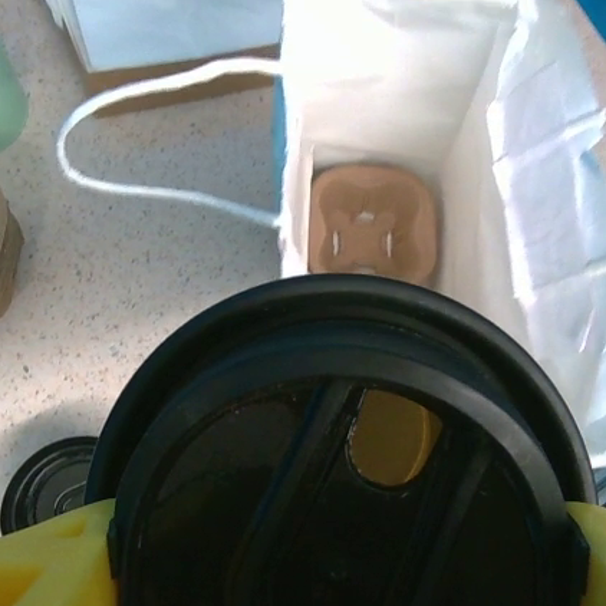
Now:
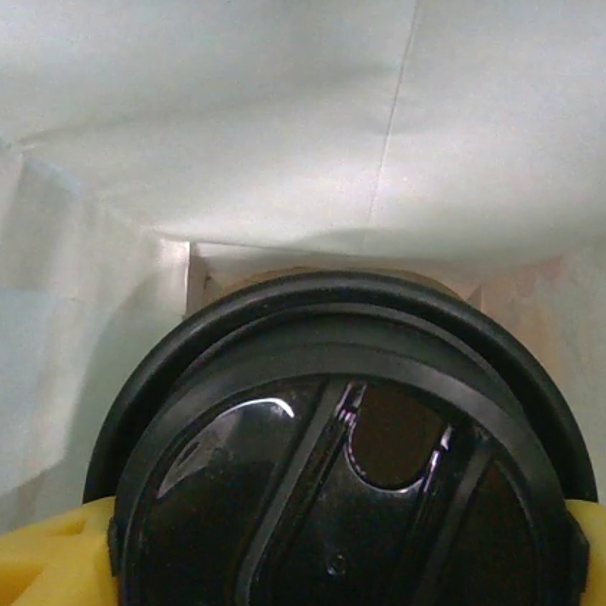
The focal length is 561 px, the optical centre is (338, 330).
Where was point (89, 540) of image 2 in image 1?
on the gripper
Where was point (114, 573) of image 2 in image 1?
on the gripper
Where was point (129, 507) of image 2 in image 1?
on the gripper
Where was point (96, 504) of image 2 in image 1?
on the gripper
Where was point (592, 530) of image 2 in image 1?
on the gripper
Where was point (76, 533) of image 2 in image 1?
on the gripper
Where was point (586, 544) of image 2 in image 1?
on the gripper
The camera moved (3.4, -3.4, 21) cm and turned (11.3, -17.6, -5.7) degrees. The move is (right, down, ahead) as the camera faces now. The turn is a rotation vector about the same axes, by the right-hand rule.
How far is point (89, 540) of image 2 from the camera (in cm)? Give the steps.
Match in image 1: it moves with the camera, so can't triangulate
Depth by eye ≈ 7.6 cm
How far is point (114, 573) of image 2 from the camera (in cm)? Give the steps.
Match in image 1: it moves with the camera, so can't triangulate
Depth by eye ≈ 8.1 cm
